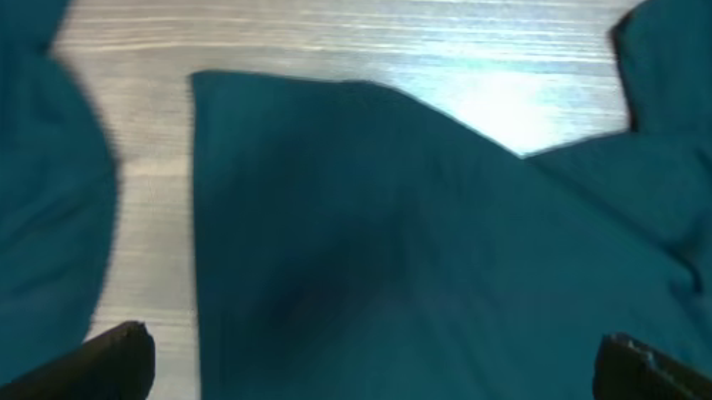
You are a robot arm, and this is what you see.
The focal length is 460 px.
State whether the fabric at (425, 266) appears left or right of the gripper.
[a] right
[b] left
[a] right
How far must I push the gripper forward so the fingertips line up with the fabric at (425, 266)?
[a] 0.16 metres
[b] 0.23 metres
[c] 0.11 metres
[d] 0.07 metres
[b] 0.23 metres
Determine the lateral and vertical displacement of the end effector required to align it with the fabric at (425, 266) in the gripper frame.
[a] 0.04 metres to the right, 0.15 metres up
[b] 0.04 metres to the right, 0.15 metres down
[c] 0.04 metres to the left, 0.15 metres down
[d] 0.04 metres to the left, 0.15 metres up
[b] 0.04 metres to the right, 0.15 metres down
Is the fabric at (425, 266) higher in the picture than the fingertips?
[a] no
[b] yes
[b] yes
